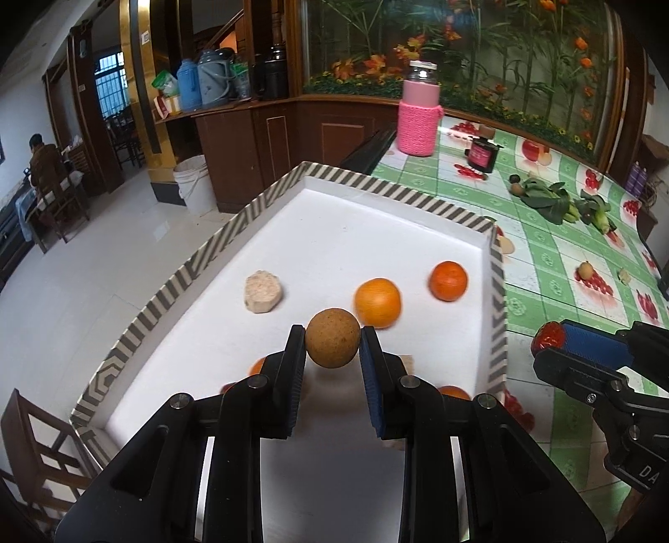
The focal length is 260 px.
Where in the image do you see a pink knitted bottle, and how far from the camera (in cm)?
(418, 115), 37.2 cm

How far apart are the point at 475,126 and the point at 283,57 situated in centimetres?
111.4

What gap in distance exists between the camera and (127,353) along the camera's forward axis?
12.4 cm

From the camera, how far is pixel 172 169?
61.67 inches

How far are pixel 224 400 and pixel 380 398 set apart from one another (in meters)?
0.049

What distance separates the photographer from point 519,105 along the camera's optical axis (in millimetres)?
832

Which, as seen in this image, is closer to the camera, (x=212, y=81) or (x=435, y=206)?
(x=435, y=206)

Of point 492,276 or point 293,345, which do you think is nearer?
point 293,345

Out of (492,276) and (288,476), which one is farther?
(492,276)

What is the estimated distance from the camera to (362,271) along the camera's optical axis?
0.217 meters

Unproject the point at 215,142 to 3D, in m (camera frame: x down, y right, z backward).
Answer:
(-0.766, -0.679, -1.261)

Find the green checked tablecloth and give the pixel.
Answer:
(556, 251)

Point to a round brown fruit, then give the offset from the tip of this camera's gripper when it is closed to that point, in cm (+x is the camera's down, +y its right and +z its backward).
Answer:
[333, 337], offset (-0.7, 0.1, 2.3)

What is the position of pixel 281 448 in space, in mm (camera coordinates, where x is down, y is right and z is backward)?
(102, -29, -122)

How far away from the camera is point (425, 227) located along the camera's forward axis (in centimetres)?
26.2

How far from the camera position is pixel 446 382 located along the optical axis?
0.152 metres

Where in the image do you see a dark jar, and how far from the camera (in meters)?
(482,154), 0.386 meters

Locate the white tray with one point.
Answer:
(376, 217)

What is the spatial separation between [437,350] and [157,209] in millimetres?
2297

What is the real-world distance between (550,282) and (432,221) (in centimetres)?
16.3

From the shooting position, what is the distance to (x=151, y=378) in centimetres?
13.7

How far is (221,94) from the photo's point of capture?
1.062 meters
